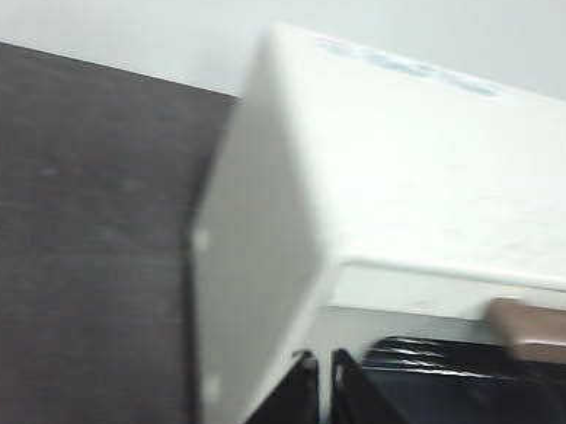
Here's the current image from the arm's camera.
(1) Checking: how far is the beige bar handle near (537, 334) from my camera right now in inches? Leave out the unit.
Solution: 10.7
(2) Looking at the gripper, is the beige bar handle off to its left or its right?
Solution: right
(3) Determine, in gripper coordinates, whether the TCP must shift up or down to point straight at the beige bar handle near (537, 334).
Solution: down
